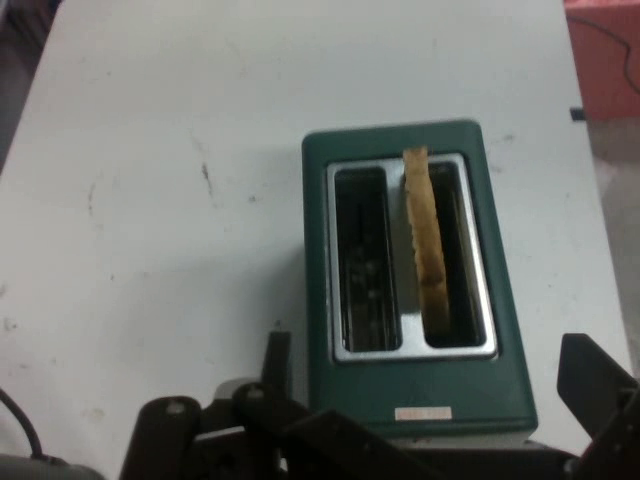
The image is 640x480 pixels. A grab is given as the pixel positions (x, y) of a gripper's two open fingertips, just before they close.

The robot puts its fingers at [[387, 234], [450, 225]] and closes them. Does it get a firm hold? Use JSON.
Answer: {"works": true}

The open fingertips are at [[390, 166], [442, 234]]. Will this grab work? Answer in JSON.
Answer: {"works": false, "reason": "finger_hits_object"}

